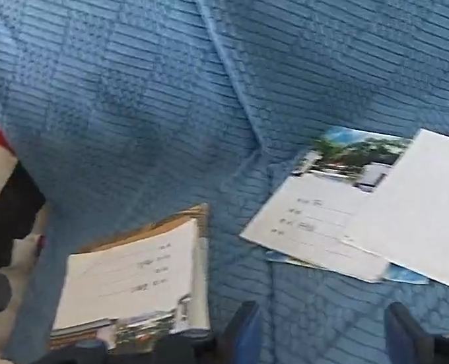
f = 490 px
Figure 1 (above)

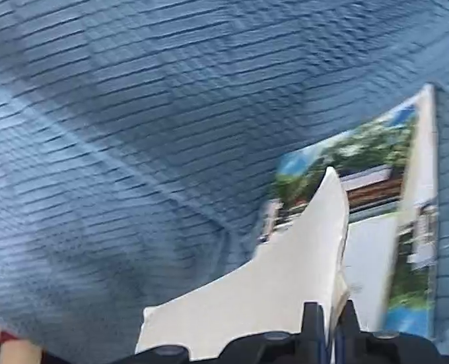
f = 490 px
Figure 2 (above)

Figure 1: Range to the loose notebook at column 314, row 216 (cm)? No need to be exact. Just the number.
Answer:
50
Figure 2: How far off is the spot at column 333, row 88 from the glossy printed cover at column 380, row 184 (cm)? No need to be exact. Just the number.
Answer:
14
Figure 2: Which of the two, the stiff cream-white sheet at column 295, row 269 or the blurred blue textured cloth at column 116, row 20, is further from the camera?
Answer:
blurred blue textured cloth
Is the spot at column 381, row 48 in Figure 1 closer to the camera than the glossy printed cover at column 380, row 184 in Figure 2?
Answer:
No.
